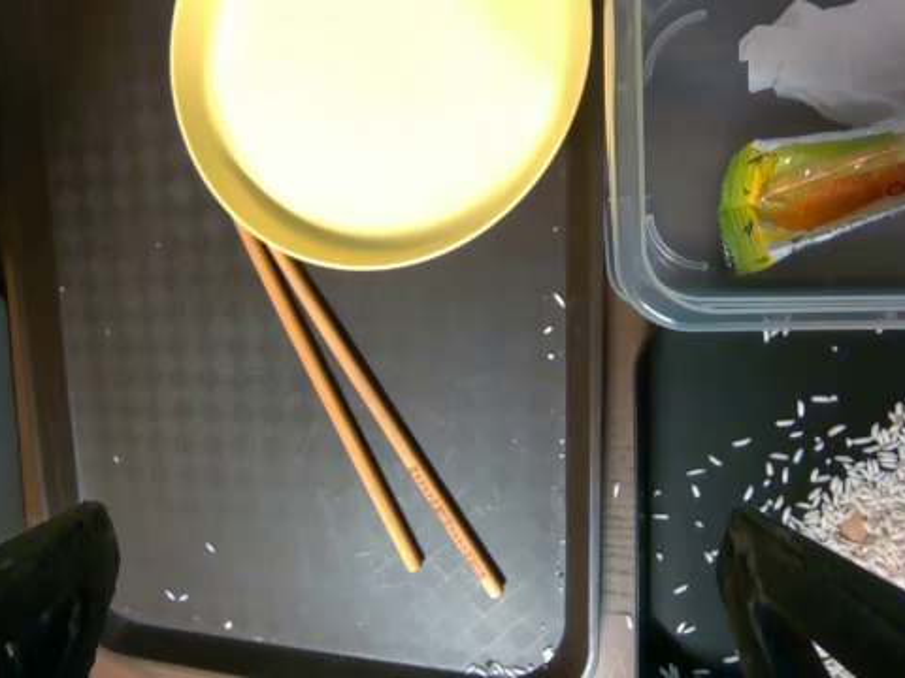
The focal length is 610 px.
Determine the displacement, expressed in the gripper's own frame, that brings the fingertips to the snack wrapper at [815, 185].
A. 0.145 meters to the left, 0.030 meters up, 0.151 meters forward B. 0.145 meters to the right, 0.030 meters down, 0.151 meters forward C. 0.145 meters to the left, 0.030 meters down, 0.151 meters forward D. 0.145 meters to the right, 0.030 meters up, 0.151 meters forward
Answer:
D
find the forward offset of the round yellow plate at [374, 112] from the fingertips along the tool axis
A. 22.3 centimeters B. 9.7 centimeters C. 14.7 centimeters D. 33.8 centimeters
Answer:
A
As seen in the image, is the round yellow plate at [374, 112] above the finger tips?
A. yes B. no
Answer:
A
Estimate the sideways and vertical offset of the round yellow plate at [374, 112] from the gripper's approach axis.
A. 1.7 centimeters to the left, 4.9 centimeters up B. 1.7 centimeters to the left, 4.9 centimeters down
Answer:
A
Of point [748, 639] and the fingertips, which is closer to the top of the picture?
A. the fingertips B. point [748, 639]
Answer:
A
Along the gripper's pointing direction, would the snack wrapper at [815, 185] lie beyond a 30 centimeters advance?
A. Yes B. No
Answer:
B
